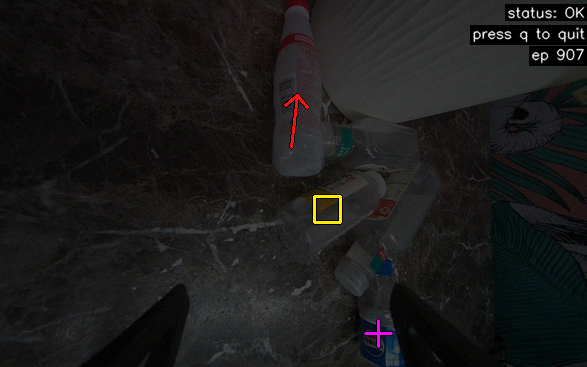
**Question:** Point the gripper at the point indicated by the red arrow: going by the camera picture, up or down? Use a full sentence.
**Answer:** To face the point indicated by the red arrow head-on, the arm should shift in its camera frame up.

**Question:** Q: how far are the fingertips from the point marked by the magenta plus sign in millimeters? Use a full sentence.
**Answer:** The gap from the gripper tips to the point marked by the magenta plus sign is around 234 millimeters.

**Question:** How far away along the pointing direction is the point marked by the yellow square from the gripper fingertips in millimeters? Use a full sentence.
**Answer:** To be level with the point marked by the yellow square, the gripper must still advance 113 millimeters.

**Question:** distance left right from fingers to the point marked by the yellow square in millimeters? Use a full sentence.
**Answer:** In the left-right direction, the point marked by the yellow square is displaced from the claw by 40 millimeters to the right.

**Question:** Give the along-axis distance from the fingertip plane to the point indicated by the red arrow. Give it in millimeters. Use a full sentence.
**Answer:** For the fingertips to be even with the point indicated by the red arrow, the arm must advance 157 millimeters.

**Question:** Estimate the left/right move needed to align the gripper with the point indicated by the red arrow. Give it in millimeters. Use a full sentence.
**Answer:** The arm's lateral step to align the jaws with the point indicated by the red arrow is 9 millimeters to the right.

